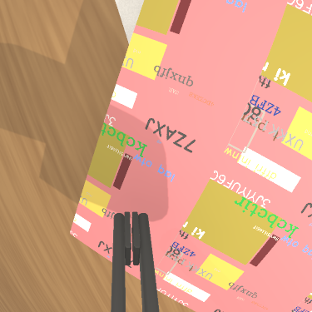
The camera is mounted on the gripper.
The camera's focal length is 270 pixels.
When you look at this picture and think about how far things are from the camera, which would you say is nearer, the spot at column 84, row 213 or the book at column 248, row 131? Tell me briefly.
The book at column 248, row 131 is closest.
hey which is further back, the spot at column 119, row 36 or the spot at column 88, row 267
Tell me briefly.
It's the spot at column 88, row 267.
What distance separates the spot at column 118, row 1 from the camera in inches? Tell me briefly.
The spot at column 118, row 1 sits about 5.4 in away.
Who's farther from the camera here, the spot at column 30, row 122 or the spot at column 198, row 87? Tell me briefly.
That would be the spot at column 30, row 122.
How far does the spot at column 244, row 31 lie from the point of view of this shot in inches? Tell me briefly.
Looks like 3.6 in.
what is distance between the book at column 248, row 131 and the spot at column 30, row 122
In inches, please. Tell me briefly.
Around 6.2 in, point to point.
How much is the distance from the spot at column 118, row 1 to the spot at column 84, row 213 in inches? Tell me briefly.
Roughly 4.8 in in a straight line.
